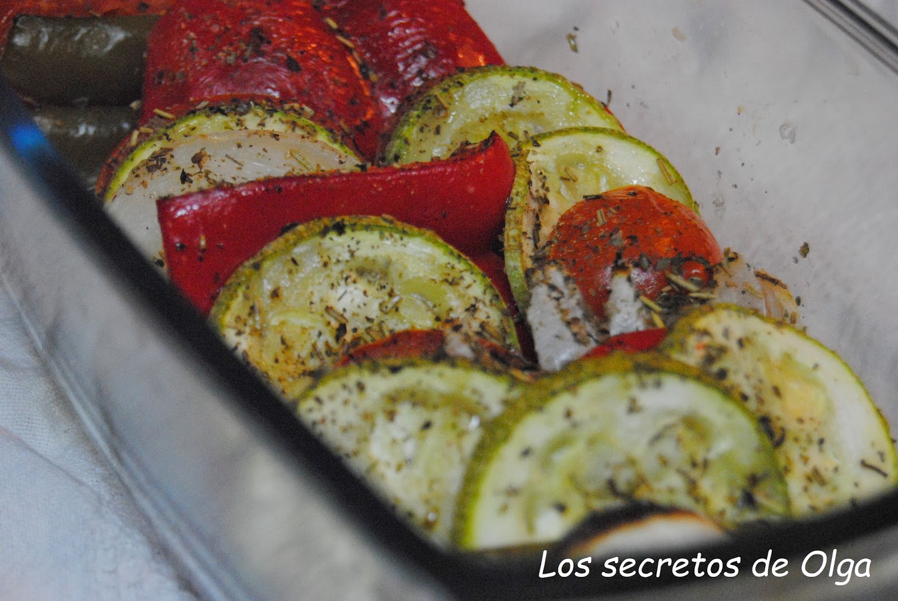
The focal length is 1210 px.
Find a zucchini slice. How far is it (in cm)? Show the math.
Position in the image: (617, 454)
Edges: (466, 475), (765, 435)
Apparent size = √((765 - 466)² + (475 - 435)²) = 302 px
True size ≈ 4.8 cm
Depth = focal length × true size / apparent size = 1210 × 4.8 / 302 = 19.2 cm
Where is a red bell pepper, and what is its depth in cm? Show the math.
Position in the image: (303, 198)
Edges: (163, 242), (513, 177)
Apparent size = √((513 - 163)² + (242 - 177)²) = 356 px
True size ≈ 7.4 cm
Depth = focal length × true size / apparent size = 1210 × 7.4 / 356 = 25.2 cm
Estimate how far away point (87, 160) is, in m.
0.354
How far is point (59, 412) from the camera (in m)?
0.246
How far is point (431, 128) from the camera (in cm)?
31.5
